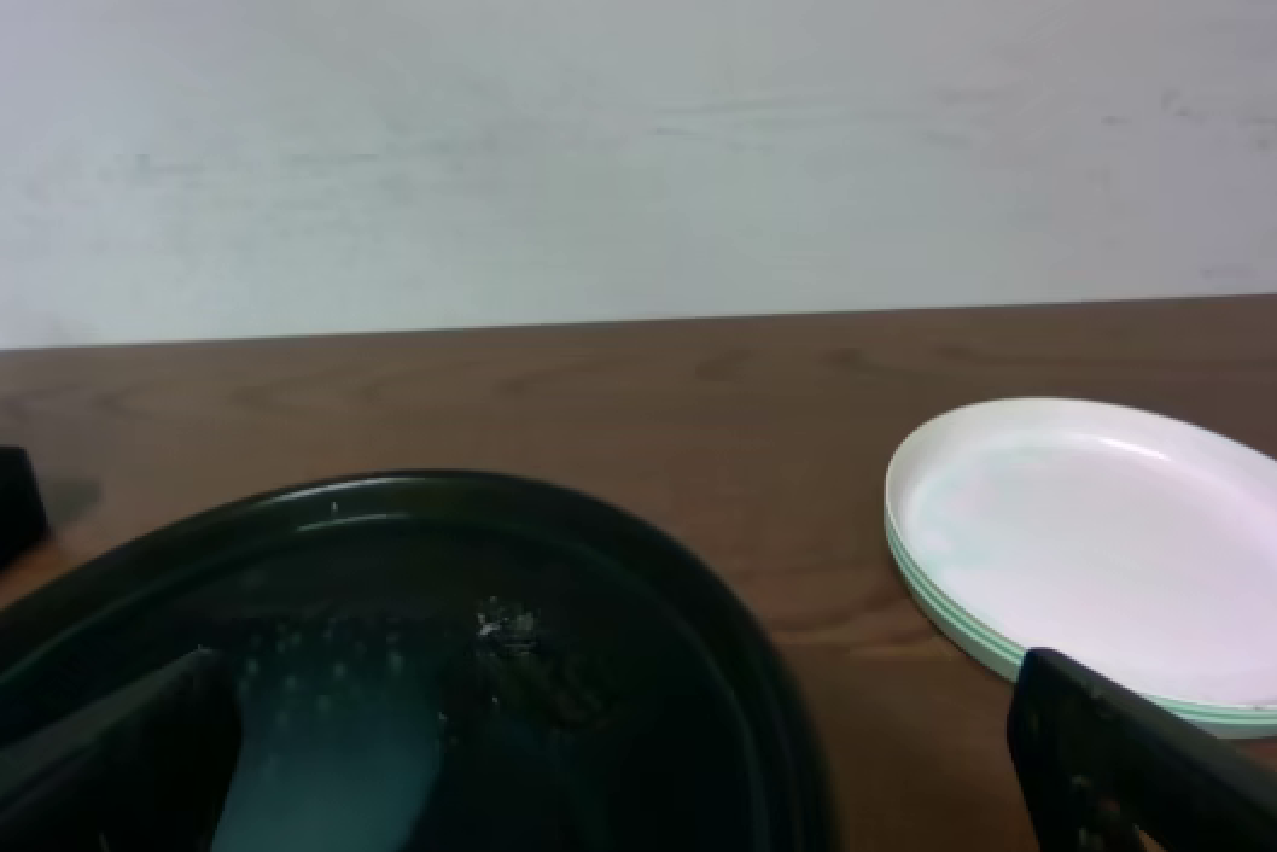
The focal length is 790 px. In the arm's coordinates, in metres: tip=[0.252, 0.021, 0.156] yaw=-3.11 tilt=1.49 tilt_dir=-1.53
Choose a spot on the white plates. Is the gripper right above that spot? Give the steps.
White plates: pixel (1152, 553)
Spot straight below the gripper: below the picture
Error right in the picture: about 0.214 m
Error up in the picture: about 0.200 m
Picture right, in the arm's axes = (cos(yaw), sin(yaw)) = (cos(-3.11), sin(-3.11)) = (-1.000, -0.032)
Picture up, in the arm's axes = (-sin(yaw), cos(yaw)) = (0.032, -1.000)
Move = error right * picture right + error up * picture up = 0.214 * (-1.000, -0.032) + 0.200 * (0.032, -1.000) = (-0.208, -0.207) m
New position = tip + move = (0.252, 0.021) + (-0.208, -0.207) = (0.044, -0.186) m
Distance to move = sqrt((-0.208)^2 + (-0.207)^2) = 0.293 m
Lined up (within 0.02 m)? 0.293 >= 0.02, so no
